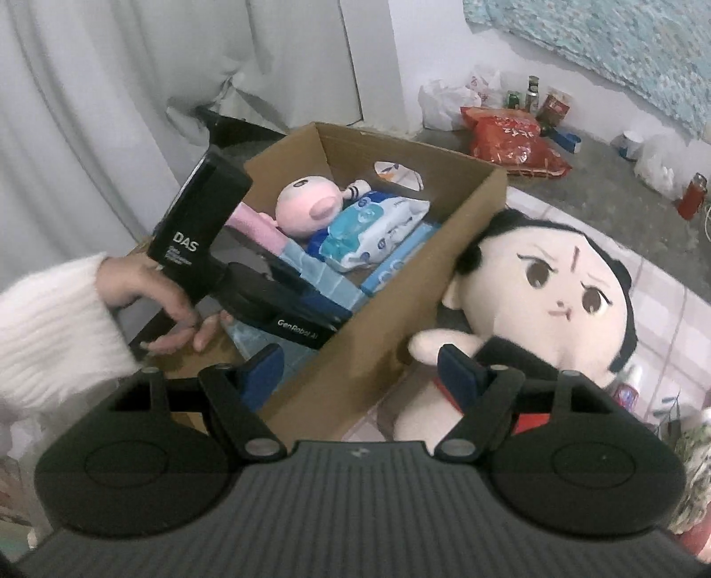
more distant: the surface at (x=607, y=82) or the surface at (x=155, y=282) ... the surface at (x=607, y=82)
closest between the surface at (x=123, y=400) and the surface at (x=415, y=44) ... the surface at (x=123, y=400)
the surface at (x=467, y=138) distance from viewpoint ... 1.236 m
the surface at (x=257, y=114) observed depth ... 1.178 m
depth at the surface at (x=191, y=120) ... 1.013 m
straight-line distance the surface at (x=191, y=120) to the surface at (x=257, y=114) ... 0.276 m
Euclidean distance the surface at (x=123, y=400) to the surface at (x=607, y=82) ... 1.634 m
